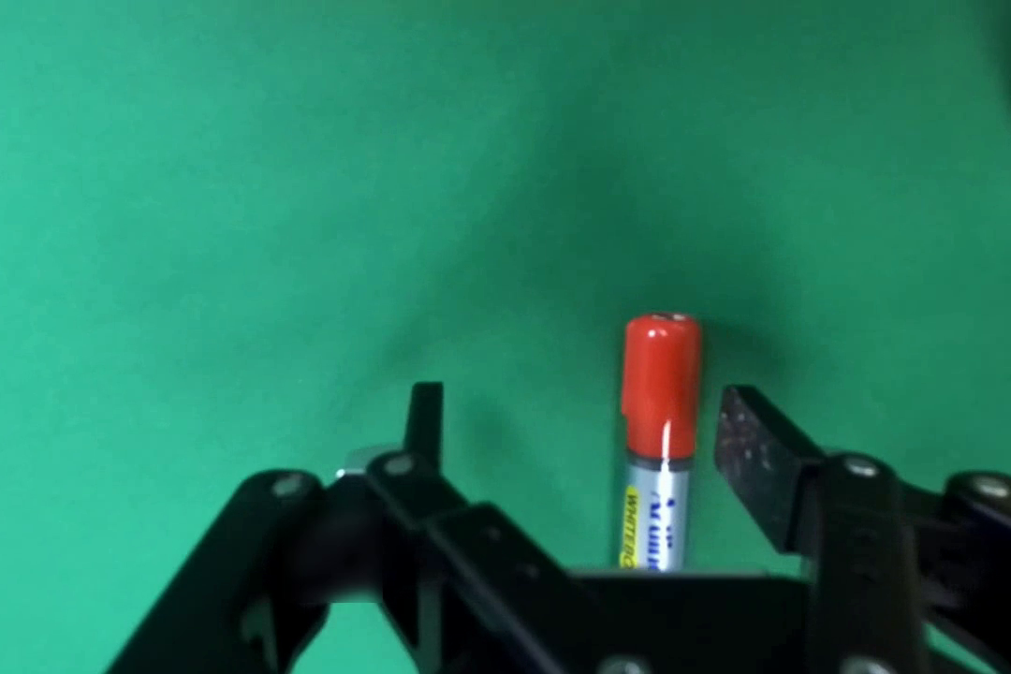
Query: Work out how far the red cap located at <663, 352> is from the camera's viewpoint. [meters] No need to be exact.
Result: Its depth is about 0.17 m.
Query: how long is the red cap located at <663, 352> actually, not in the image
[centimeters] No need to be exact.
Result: close to 4 cm
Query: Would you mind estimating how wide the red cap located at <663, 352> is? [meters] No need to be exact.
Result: Best guess: 0.02 m.
